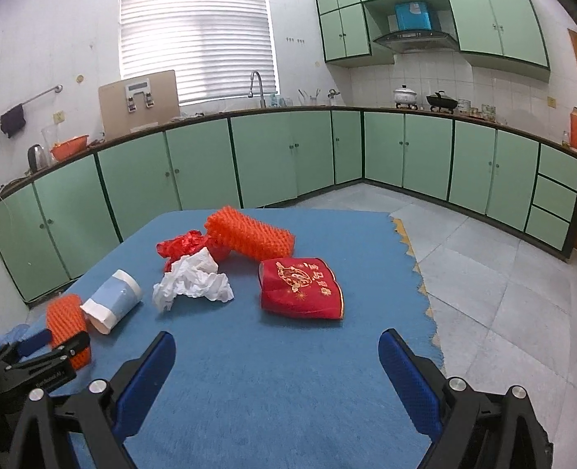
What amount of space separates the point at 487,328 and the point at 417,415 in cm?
103.9

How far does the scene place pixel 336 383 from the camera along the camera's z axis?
0.17 metres

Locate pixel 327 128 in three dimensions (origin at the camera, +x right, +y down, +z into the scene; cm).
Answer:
(33.4, -89.9, 200.5)

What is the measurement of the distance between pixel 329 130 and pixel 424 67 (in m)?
1.33

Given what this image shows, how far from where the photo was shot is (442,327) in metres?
0.78

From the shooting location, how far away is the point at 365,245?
360 mm

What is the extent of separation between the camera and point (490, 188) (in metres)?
1.43

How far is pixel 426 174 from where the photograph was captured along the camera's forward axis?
188.2 cm

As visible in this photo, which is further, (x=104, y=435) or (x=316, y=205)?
(x=316, y=205)

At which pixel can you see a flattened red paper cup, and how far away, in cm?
[302, 290], 23.7 cm

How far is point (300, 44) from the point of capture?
213.6cm

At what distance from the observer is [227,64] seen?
1829 mm

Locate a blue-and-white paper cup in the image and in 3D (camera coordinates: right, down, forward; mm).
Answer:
(112, 302), at (-198, 72, 227)

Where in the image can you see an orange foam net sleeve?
[68, 323]

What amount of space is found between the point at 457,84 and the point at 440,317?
2.20 metres

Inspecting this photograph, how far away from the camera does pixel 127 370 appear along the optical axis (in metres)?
0.07

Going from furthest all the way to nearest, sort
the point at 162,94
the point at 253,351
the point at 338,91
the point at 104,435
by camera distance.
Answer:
the point at 338,91 → the point at 162,94 → the point at 253,351 → the point at 104,435

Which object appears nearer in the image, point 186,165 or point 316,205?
point 186,165

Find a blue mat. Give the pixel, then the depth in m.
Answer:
[277,391], 0.173 m

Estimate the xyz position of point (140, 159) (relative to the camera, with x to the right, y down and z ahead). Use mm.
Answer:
(-860, -465, 1267)

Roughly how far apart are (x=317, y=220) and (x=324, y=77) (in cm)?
266.2
